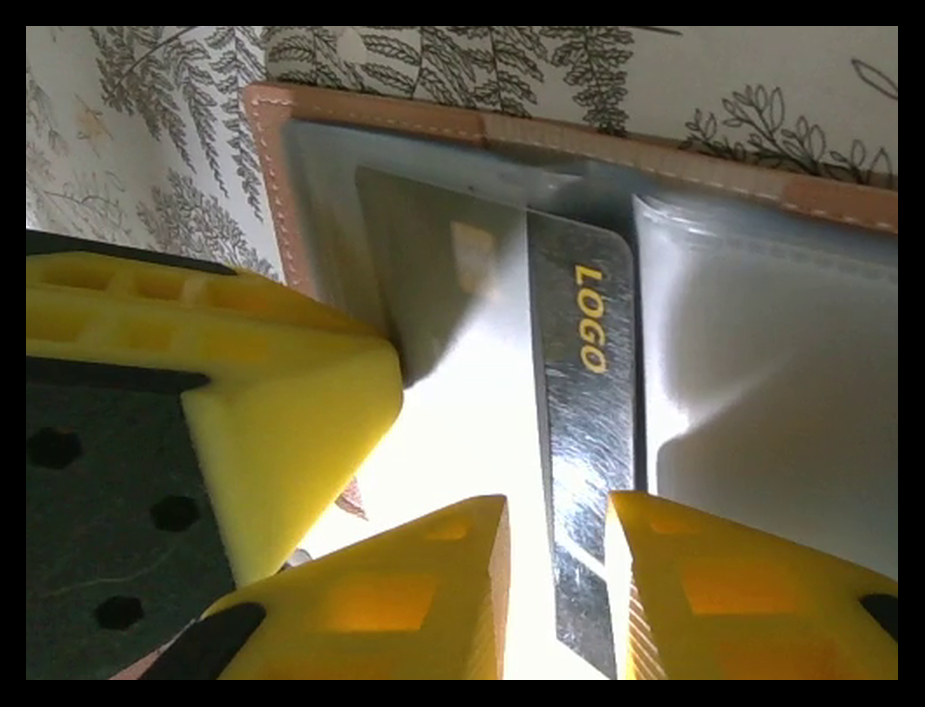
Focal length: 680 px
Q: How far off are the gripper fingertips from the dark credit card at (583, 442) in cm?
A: 1.2 cm
